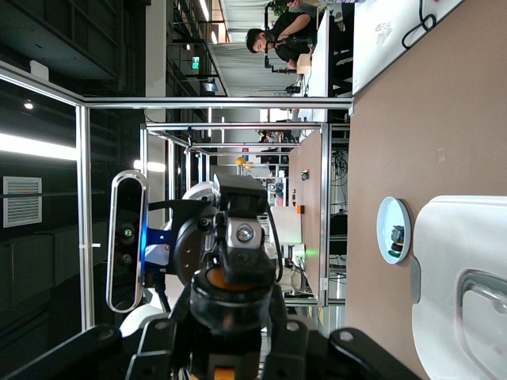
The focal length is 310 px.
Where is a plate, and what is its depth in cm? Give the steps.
Pixel: (393, 221)
Edges: (393, 197), (393, 264)
Apparent size = 264 - 197 = 67 px
True size ~ 18.1 cm
Depth = focal length * true size / apparent size = 310 * 18.1 / 67 = 83.7 cm
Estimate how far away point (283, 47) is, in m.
3.01
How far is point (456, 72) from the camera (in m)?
0.60
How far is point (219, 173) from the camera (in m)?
0.18
